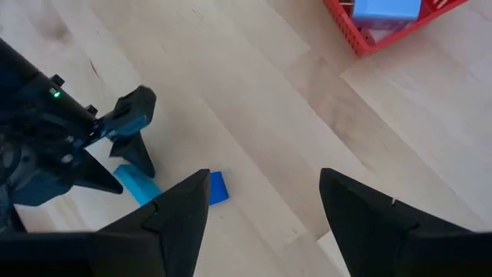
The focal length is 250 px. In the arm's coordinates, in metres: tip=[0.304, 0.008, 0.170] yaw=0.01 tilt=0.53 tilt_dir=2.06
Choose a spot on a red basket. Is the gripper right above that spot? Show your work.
Red basket: at (366, 47)
Where the gripper would land: (296, 170)
Gap right in the image ≈ 0.068 m
Gap up in the image ≈ 0.113 m
Image right, in the arm's axes = (cos(yaw), sin(yaw)) = (cos(0.01), sin(0.01)) = (1.000, 0.010)
Image up, in the arm's axes = (-sin(yaw), cos(yaw)) = (-0.010, 1.000)
Move = gap right × image right + gap up × image up = 0.068 × (1.000, 0.010) + 0.113 × (-0.010, 1.000) = (0.067, 0.114) m
Goal = tip + move = (0.304, 0.008) + (0.067, 0.114) = (0.371, 0.122) m
Length of the move = √(0.067² + 0.114²) = 0.132 m
Lined up (within 0.02 m)? 0.132 ≥ 0.02, so no
